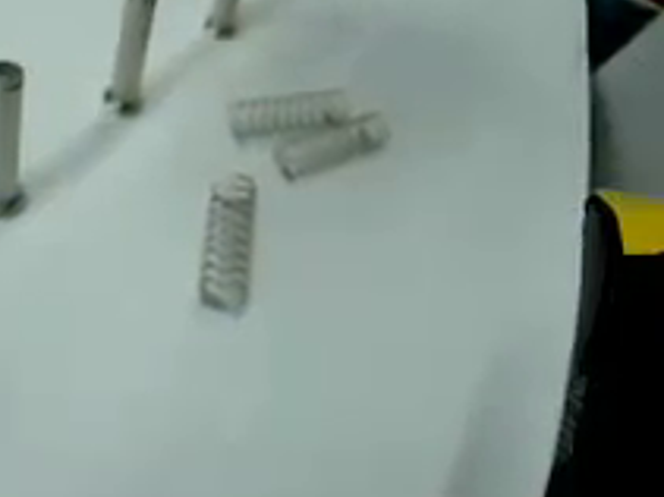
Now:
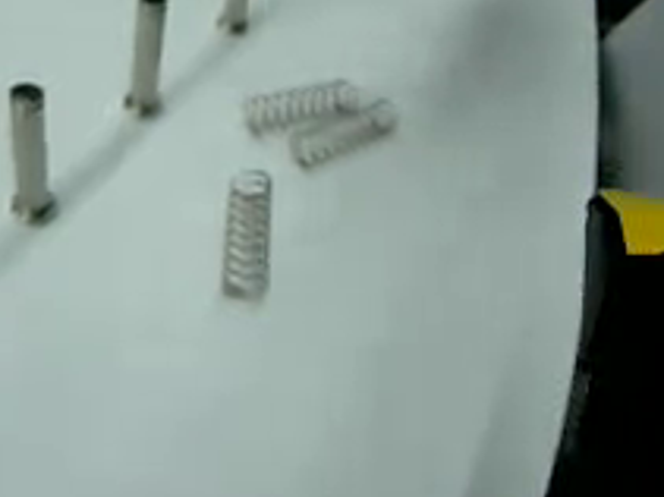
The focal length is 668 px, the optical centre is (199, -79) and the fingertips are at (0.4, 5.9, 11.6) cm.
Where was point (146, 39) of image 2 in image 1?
[132, 31]
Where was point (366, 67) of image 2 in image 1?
[356, 79]
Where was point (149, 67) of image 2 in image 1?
[133, 62]
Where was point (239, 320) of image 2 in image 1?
[219, 326]
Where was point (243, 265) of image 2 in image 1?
[222, 273]
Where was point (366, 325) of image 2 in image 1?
[350, 342]
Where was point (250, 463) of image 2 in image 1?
[225, 482]
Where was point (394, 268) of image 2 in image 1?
[380, 285]
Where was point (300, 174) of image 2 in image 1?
[284, 184]
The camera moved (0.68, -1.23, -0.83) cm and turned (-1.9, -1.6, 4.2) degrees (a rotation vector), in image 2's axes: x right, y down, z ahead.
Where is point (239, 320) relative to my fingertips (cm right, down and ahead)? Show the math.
In image 1: (219, 326)
Lens distortion: noticeable, but triangulation still works here
Without the rotation = (219, 326) rotated by (1.9, 1.6, -4.2) degrees = (265, 294)
Disparity in x = 265 - 239 = 26 px
Pixels from centre = 265 - 199 = 66 px
Depth = (focal length × move right - pixels from centre × move ahead) / disparity = (668 × 0.68 - 66 × (-0.83)) / 26 = (454.24 - (-54.78)) / 26 = 509.02 / 26 = 19.6 cm
Right of the camera ≈ 1.4 cm
Down from the camera ≈ 13.5 cm
Offset = (right, down, depth) - fingertips = (1.4, 13.5, 19.6) - (0.4, 5.9, 11.6) = (1.0, 7.6, 8.0) cm
Between the fingers? no
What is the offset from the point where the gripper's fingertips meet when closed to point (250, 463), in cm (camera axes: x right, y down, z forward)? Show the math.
In image 1: (225, 482)
Lens distortion: too large to triangulate
Estimated depth ≈ 14.6 cm
Right of the camera ≈ 1.5 cm
Down from the camera ≈ 15.8 cm
Offset = (right, down, depth) - fingertips = (1.5, 15.8, 14.6) - (0.4, 5.9, 11.6) = (1.1, 9.9, 3.0) cm
Between the fingers? no
